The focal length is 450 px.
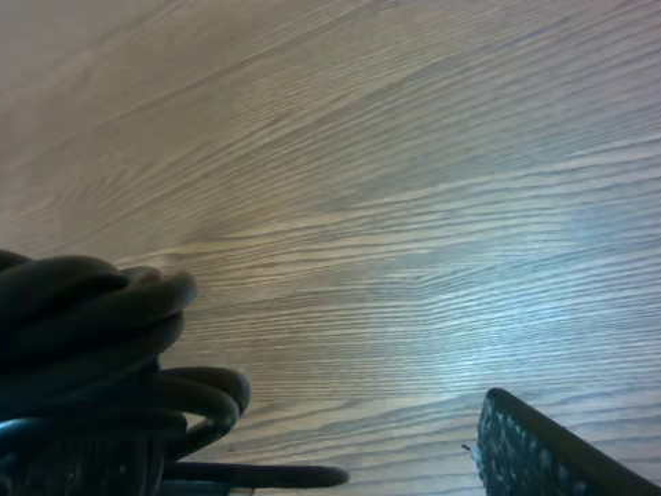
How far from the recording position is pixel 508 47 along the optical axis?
0.378 m

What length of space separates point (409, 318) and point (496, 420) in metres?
0.266

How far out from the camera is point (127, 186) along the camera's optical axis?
54.4cm

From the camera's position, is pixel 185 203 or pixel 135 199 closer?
pixel 185 203

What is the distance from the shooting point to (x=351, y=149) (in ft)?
1.368

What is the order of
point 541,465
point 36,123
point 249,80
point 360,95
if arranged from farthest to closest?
point 36,123 > point 249,80 > point 360,95 > point 541,465

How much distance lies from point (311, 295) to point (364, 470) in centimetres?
14.4

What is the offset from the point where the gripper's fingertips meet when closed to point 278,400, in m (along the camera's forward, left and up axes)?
(0.285, 0.041, -0.095)

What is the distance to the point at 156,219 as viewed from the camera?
50.4 cm

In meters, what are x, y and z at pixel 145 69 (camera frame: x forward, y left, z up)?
(0.595, 0.252, 0.243)

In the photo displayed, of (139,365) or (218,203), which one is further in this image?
(218,203)

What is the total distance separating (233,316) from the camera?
42.3cm

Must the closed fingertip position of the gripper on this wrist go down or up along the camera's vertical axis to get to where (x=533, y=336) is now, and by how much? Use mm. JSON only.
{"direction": "down", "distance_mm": 27}

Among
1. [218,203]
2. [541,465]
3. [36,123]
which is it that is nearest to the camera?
[541,465]

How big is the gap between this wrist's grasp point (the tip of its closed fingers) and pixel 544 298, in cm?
26.9

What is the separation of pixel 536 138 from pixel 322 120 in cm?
19.4

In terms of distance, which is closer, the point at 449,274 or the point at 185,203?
the point at 449,274

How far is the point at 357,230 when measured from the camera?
0.392 meters

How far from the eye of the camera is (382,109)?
1.360ft

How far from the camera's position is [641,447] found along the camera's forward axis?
0.272 m

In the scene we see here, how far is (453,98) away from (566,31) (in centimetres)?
9.8

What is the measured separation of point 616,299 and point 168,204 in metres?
0.432

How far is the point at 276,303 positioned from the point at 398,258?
0.119 metres

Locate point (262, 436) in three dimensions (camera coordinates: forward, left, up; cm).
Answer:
(37.7, 5.8, -15.9)

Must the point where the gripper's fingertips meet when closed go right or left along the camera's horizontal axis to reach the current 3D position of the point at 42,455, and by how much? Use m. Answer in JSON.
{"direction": "left", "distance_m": 0.038}

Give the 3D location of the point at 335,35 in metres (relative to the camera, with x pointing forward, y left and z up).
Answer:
(0.464, -0.005, 0.222)

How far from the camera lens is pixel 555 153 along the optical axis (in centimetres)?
33.9
